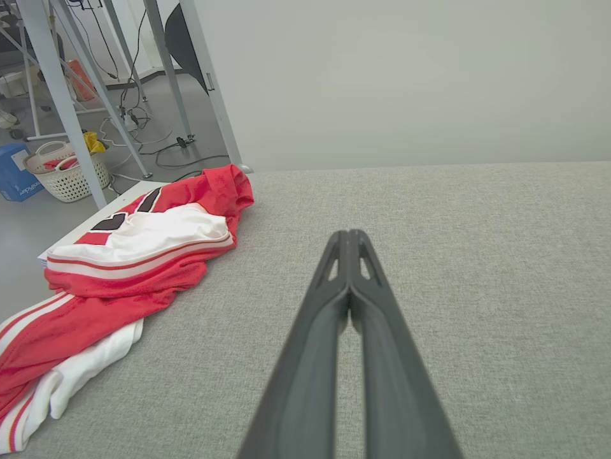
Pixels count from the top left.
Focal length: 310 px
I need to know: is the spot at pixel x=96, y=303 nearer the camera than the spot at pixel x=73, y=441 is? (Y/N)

N

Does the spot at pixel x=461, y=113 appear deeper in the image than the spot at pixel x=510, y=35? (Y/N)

Y

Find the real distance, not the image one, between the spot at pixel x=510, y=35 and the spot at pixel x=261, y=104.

Just about 18.9 inches.

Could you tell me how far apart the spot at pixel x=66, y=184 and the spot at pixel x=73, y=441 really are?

About 51.2 inches, straight-line.

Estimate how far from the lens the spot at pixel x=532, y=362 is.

7.9 inches or so.

